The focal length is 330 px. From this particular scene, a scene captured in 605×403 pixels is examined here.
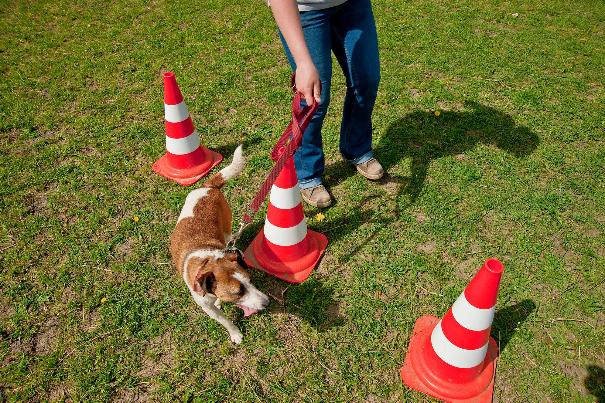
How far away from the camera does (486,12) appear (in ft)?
21.0

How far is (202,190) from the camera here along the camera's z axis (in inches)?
121

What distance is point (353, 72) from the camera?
9.55ft

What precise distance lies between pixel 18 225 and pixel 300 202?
299 centimetres

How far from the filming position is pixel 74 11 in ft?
21.1

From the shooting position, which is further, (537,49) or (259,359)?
(537,49)

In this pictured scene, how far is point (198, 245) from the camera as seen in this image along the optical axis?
268 centimetres

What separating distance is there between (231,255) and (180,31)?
17.4 feet

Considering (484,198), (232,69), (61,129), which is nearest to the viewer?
(484,198)

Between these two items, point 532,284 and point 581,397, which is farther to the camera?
point 532,284

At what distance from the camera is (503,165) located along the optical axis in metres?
3.94

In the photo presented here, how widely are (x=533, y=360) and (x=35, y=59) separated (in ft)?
25.2

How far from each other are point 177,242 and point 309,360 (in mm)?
1458

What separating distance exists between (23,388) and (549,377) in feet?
12.8

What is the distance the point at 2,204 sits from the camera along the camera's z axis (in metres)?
3.60

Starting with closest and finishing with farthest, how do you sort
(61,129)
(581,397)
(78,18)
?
(581,397) → (61,129) → (78,18)

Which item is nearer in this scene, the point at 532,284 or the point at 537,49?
the point at 532,284

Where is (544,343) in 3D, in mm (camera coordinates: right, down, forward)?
(1919, 1129, 2613)

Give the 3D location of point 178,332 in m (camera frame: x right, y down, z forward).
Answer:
(-1.03, 1.10, 2.75)

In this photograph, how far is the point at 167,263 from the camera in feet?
10.4

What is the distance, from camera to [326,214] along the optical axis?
139 inches

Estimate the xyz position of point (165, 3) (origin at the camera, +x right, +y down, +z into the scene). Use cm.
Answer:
(-276, -399, 666)

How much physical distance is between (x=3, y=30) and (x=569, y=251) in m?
9.15
